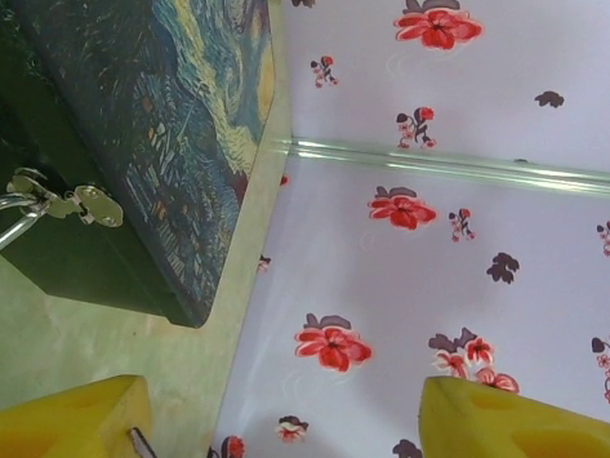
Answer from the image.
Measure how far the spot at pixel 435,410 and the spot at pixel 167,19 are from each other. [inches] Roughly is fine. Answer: 6
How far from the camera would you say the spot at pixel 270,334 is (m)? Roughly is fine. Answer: 0.81
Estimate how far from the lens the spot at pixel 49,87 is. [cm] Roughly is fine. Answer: 11
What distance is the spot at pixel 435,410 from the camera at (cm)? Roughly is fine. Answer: 9
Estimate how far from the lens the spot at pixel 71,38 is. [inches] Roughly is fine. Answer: 5
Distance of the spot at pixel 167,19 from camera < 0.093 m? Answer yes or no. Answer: no
